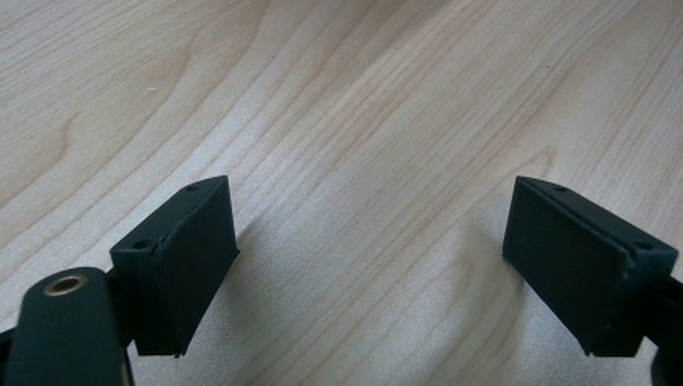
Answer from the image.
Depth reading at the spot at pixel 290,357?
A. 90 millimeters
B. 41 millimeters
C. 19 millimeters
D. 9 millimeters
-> A
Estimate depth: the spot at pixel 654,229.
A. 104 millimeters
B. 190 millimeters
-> A
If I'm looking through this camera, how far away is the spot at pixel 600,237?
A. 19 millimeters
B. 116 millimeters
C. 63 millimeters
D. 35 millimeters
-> C
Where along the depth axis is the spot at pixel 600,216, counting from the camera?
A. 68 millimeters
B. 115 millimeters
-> A
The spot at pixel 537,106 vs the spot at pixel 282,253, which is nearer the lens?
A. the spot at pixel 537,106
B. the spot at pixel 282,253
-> B
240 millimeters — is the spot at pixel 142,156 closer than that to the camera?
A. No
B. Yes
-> B
